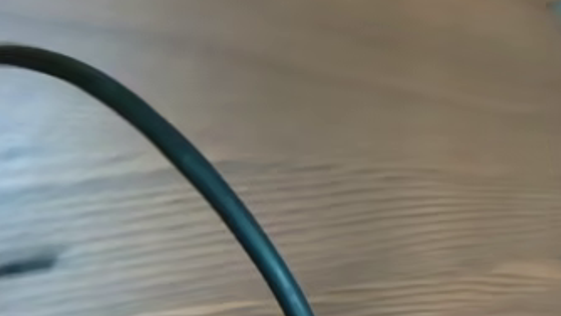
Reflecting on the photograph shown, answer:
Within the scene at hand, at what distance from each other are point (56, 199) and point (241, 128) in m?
0.159

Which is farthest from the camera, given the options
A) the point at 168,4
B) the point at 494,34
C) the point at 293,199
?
the point at 494,34

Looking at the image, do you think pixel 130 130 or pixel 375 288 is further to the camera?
pixel 375 288

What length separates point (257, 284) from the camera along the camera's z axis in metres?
0.469

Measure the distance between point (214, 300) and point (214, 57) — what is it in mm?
200

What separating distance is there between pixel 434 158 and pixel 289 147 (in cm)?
20.4

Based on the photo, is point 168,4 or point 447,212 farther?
point 447,212

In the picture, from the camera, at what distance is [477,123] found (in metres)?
0.673

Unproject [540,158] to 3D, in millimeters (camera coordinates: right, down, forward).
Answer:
(371, 1, 751)

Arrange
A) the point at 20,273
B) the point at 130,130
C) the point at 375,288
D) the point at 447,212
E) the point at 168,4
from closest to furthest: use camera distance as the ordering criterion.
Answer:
the point at 20,273, the point at 130,130, the point at 168,4, the point at 375,288, the point at 447,212

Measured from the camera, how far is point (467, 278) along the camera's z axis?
0.633 metres

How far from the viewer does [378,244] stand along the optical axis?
0.555 m

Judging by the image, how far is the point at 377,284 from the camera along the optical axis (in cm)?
54.7

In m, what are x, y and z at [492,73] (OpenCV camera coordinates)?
(0.278, -0.111, 0.703)

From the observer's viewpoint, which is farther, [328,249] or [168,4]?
[328,249]

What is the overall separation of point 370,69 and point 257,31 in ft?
0.451

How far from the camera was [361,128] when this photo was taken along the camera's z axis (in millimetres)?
559

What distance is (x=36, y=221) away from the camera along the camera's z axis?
1.245ft

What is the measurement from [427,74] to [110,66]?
0.359 meters

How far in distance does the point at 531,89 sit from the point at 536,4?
5.18 inches

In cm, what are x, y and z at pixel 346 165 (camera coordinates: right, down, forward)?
(6.7, 0.8, 54.2)

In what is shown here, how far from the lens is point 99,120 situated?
0.412 meters

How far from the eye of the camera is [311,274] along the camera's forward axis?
1.649ft
